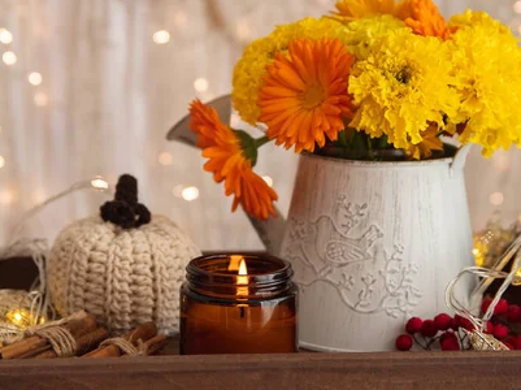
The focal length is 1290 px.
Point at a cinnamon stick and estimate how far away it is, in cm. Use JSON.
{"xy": [130, 337], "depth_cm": 81.3}
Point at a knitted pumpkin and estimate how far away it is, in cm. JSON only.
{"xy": [121, 264], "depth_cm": 85.1}
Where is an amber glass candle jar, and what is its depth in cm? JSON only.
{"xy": [238, 306], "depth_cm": 76.4}
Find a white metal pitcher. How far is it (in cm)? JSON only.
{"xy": [374, 241], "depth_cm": 81.0}
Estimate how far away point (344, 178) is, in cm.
81.5
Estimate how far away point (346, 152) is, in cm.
82.3
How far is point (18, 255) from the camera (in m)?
0.966
